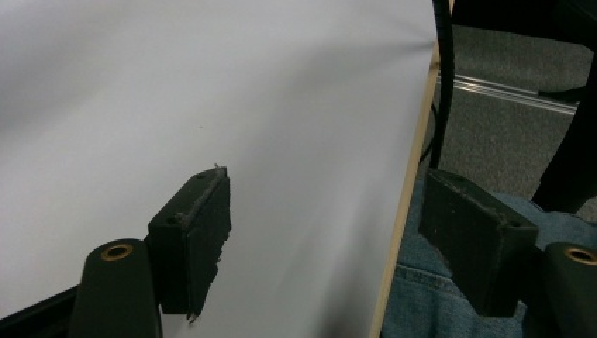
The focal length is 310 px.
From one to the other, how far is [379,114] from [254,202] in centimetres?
10.1

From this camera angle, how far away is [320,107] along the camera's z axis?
0.677ft

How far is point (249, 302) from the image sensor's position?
0.133m

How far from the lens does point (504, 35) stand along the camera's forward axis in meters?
1.458

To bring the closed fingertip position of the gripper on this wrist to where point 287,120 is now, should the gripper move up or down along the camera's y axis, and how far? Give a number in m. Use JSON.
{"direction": "up", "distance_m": 0.039}

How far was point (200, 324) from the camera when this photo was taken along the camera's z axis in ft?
0.420

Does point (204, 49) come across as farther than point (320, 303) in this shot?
Yes

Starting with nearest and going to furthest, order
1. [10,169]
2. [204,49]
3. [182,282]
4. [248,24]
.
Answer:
[182,282] < [10,169] < [204,49] < [248,24]

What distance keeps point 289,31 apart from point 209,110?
11.1 cm

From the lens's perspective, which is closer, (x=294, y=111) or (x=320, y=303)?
(x=320, y=303)

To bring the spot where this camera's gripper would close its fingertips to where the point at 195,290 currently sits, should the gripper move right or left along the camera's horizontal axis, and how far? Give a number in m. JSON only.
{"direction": "left", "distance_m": 0.035}

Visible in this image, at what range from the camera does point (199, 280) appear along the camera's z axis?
0.076m

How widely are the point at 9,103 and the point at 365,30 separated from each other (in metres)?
0.274

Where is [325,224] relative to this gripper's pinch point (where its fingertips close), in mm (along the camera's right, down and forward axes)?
(4, 21, 42)

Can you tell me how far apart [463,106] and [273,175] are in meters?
1.223

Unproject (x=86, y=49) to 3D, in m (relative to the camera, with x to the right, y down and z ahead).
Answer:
(-0.174, -0.098, 0.249)

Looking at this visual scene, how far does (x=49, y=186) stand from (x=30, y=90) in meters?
0.099

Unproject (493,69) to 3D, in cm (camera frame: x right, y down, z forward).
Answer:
(83.9, -42.9, 130.7)

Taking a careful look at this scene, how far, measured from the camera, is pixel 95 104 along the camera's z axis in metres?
0.209

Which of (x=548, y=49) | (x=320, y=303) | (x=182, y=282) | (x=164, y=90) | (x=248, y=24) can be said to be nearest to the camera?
(x=182, y=282)

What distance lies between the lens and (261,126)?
196mm

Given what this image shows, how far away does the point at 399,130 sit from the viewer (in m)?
0.194

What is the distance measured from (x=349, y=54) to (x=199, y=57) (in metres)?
0.120

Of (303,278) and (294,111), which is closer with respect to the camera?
(303,278)

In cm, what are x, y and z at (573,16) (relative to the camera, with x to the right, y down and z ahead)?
(22.9, -12.8, 25.4)

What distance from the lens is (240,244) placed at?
14.9 centimetres

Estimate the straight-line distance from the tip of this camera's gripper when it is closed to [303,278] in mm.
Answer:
50
